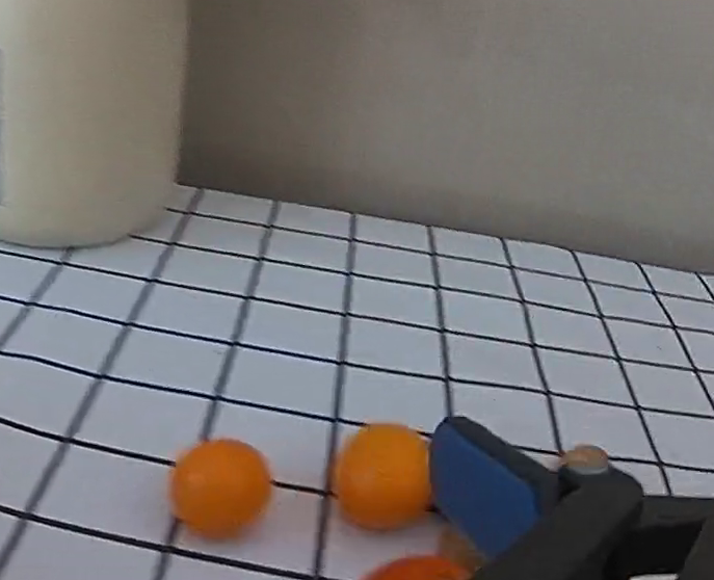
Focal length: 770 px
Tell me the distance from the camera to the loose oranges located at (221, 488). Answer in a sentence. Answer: The z-distance from the camera to the loose oranges located at (221, 488) is 0.231 meters.
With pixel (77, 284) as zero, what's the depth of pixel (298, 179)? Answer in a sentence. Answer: The front-to-back separation from pixel (77, 284) back to pixel (298, 179) is 0.143 meters.
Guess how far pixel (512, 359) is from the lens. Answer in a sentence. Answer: The distance from the camera to pixel (512, 359) comes out to 0.367 meters.
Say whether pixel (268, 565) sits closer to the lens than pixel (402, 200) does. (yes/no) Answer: yes
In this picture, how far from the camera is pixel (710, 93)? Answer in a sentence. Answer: Looking through the camera, pixel (710, 93) is about 0.461 meters away.
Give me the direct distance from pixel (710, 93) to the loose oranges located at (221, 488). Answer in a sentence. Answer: Taking depth into account, pixel (710, 93) and the loose oranges located at (221, 488) are 0.404 meters apart.
